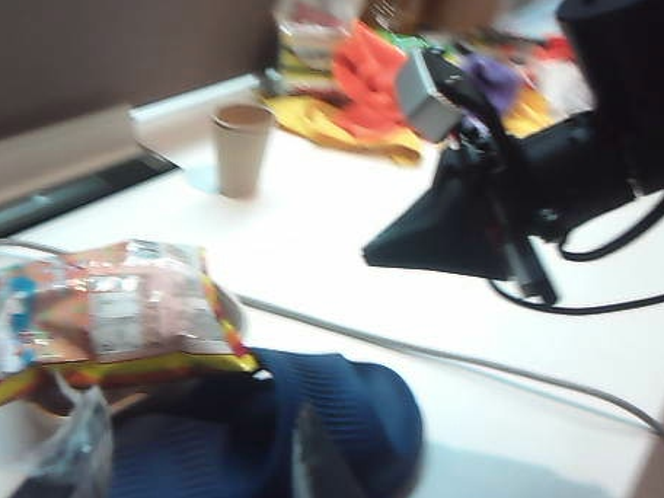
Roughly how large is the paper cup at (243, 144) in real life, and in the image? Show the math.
Physical size: about 11.1 cm
Edges: (243, 104), (243, 195)
Apparent size = 195 - 104 = 91 px
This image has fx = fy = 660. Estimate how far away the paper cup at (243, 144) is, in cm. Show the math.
Distance from the camera = focal length * physical size / apparent size = 660 * 11.1 / 91 = 80.5 cm
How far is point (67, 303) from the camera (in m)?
0.455
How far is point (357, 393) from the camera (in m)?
0.478
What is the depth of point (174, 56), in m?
0.931
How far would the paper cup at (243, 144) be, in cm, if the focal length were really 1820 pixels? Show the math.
Distance from the camera = focal length * physical size / apparent size = 1820 * 11.1 / 91 = 222.0 cm
